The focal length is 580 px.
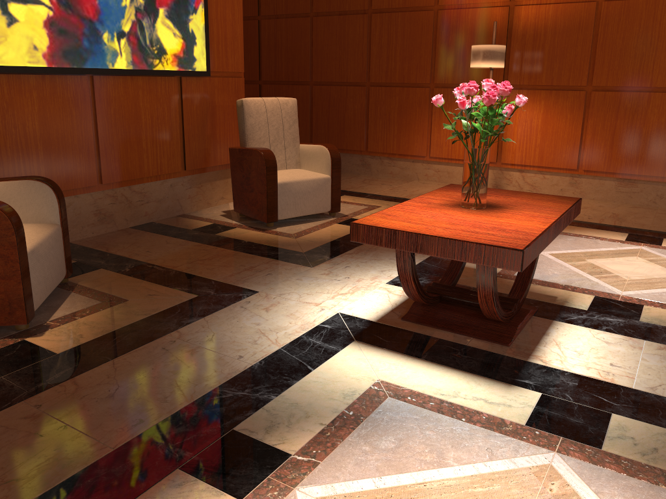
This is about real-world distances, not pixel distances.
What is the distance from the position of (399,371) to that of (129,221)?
2.85 metres

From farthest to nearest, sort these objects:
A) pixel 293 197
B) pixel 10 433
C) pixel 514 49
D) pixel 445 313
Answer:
1. pixel 514 49
2. pixel 293 197
3. pixel 445 313
4. pixel 10 433

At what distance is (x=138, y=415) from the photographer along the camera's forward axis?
1959 millimetres

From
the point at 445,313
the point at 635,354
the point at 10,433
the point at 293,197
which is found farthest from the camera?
the point at 293,197

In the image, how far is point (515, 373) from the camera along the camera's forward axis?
228cm

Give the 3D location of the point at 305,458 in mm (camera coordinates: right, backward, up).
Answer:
(-84, -1750, -705)

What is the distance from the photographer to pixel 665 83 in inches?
202

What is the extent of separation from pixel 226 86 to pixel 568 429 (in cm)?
402

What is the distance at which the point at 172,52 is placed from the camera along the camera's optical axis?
4.39 metres

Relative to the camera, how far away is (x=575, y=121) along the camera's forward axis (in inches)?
220

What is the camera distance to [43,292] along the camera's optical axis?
2758 mm

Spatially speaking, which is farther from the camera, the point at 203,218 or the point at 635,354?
the point at 203,218

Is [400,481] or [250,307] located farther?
[250,307]

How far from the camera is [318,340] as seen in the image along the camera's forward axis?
2546 mm

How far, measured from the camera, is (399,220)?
97.3 inches

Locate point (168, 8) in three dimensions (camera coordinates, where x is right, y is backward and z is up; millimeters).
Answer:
(-1225, -4299, 1630)

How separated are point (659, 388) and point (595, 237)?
7.55 ft

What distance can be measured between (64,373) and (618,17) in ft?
17.4

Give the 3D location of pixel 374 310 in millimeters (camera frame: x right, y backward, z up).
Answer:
(207, -2886, -420)

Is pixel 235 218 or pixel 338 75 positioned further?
pixel 338 75

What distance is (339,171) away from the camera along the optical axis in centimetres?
476

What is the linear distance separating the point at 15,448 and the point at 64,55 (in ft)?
8.82

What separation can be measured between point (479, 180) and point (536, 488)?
1412 millimetres
